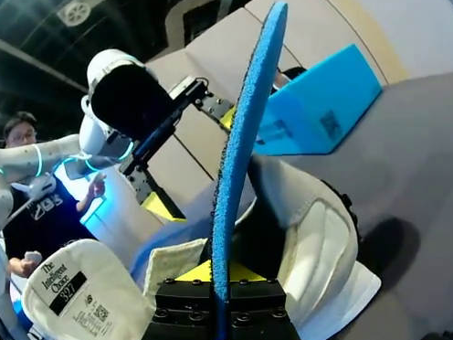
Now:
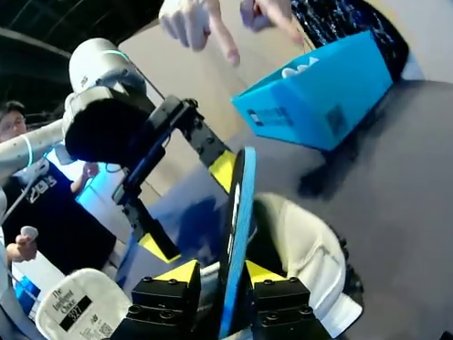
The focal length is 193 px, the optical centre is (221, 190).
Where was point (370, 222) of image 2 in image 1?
[372, 199]
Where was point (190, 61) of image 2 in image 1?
hidden
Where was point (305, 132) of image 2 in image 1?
[303, 139]
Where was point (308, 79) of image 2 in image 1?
[302, 88]
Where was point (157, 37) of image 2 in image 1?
[162, 68]
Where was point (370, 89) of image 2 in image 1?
[360, 95]
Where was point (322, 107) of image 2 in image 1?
[316, 112]
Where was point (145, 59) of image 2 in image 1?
hidden
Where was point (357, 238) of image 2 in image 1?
[361, 214]
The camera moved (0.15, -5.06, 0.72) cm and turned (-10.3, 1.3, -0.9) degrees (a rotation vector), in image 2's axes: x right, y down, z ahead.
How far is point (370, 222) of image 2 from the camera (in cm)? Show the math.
Match in image 1: (372, 199)
Lens distortion: too large to triangulate
Estimated depth ≈ 15.6 cm
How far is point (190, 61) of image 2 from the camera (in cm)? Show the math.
Match in image 1: hidden, so can't triangulate
Estimated depth ≈ 140.9 cm
